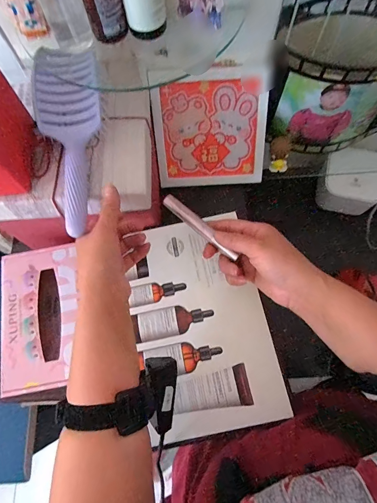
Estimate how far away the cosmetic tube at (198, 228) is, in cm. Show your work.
Edges: (164, 197), (237, 258)
Actual size parallel to the image plane ≈ 11.3 cm
Apparent size = √((237 − 164)² + (258 − 197)²) = 95 px
Focal length ≈ 310 px
Depth = focal length × actual size / apparent size = 310 × 11.3 / 95 = 36.9 cm
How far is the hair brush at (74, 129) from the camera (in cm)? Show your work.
Edges: (52, 49), (78, 238)
Actual size parallel to the image plane ≈ 22.0 cm
Apparent size = √((78 − 52)² + (238 − 49)²) = 191 px
Depth = focal length × actual size / apparent size = 310 × 22.0 / 191 = 35.7 cm
